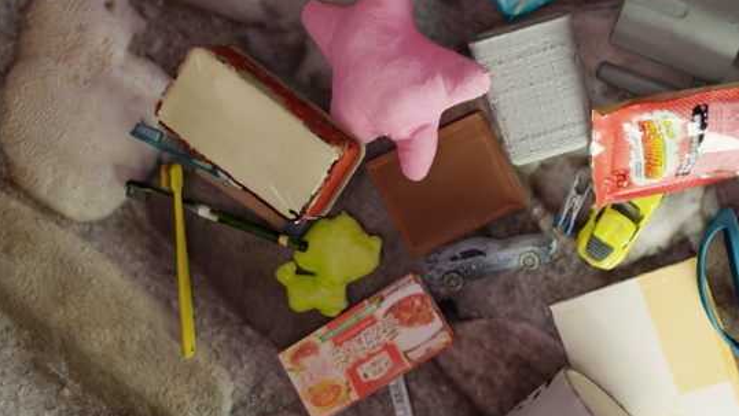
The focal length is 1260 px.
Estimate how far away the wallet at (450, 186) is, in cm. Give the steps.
Opposite edges: (388, 213), (507, 156)
True size ≈ 12.0 cm
Size in pixels = √((507 − 388)² + (213 − 156)²) = 132 px
Distance from the camera = focal length × true size ÷ size in pixels = 1260 × 12.0 ÷ 132 = 114.5 cm
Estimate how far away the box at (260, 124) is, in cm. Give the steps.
Opposite edges: (174, 76), (338, 197)
True size ≈ 17.6 cm
Size in pixels = √((338 − 174)² + (197 − 76)²) = 204 px
Distance from the camera = focal length × true size ÷ size in pixels = 1260 × 17.6 ÷ 204 = 108.7 cm
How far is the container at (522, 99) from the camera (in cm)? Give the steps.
Opposite edges: (517, 25), (550, 158)
True size ≈ 12.0 cm
Size in pixels = √((550 − 517)² + (158 − 25)²) = 137 px
Distance from the camera = focal length × true size ÷ size in pixels = 1260 × 12.0 ÷ 137 = 110.4 cm
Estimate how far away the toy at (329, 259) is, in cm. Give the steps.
Opposite edges: (360, 225), (294, 310)
True size ≈ 10.0 cm
Size in pixels = √((360 − 294)² + (310 − 225)²) = 108 px
Distance from the camera = focal length × true size ÷ size in pixels = 1260 × 10.0 ÷ 108 = 116.7 cm
